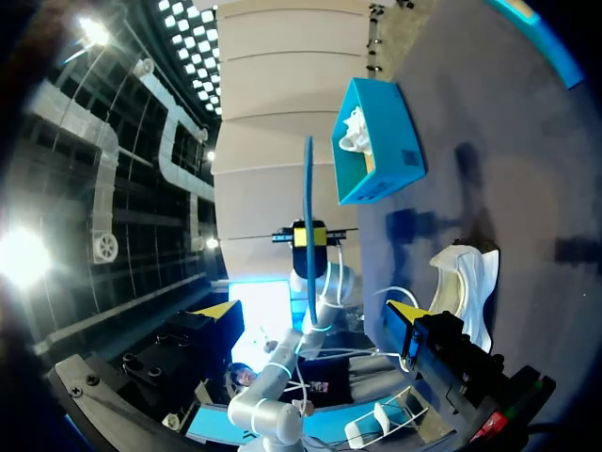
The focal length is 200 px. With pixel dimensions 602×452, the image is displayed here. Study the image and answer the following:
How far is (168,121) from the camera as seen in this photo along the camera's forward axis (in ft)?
10.61

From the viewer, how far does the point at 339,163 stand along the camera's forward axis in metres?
0.77

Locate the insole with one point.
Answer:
(308, 212)

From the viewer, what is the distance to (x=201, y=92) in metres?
3.48

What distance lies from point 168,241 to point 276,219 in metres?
3.77

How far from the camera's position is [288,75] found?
169.1 centimetres

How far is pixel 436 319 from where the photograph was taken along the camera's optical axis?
7.1 centimetres

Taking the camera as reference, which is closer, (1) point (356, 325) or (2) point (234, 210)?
(2) point (234, 210)

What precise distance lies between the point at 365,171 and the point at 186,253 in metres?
5.46

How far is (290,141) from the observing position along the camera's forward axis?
1.87 metres

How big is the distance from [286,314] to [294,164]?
1455 mm

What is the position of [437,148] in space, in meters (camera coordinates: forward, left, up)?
(0.350, -0.274, 0.185)

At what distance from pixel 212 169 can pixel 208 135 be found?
170.90 inches

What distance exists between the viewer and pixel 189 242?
4794mm

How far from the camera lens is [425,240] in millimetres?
448

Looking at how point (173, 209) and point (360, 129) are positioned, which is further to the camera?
point (173, 209)

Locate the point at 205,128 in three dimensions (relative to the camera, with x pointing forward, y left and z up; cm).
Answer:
(468.6, 326.4, 308.0)

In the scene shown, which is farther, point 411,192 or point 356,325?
point 356,325
